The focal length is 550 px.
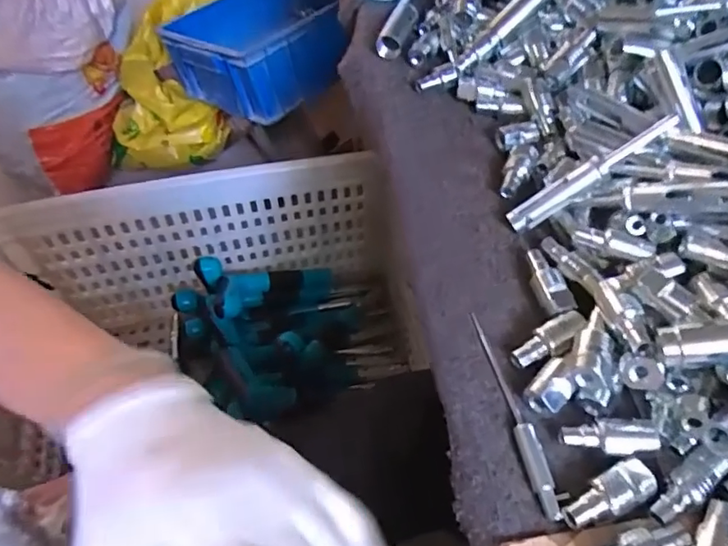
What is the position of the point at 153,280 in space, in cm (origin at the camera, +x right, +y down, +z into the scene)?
(-35.7, 1.2, 96.3)

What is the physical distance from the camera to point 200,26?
114.3 cm

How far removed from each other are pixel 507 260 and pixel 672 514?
0.601 feet

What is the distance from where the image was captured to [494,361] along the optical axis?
34.0cm

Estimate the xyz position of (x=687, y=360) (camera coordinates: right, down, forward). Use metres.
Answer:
(0.173, 0.047, 0.284)

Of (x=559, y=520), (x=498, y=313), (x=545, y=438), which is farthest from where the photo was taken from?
(x=498, y=313)

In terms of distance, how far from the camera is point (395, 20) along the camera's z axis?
527mm

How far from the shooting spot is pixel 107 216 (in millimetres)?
841

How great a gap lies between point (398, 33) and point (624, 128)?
240 millimetres

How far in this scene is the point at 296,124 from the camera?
1.211m

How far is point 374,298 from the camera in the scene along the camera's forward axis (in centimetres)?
101.6

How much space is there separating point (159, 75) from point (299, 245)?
45.8 centimetres

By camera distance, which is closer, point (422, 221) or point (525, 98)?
point (422, 221)

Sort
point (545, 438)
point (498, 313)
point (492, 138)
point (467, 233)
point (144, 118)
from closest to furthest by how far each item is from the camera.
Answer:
point (545, 438) → point (498, 313) → point (467, 233) → point (492, 138) → point (144, 118)

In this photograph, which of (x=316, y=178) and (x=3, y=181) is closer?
(x=316, y=178)

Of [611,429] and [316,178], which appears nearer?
[611,429]

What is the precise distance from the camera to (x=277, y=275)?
101.1 centimetres

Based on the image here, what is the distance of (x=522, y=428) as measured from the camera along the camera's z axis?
31.1 cm

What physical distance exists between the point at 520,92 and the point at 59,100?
970mm

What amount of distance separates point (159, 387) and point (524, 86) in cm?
37.7

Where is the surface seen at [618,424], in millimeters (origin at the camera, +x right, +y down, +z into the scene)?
(146, 86, 307)

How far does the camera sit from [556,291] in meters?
0.356

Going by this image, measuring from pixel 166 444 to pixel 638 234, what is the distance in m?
0.311
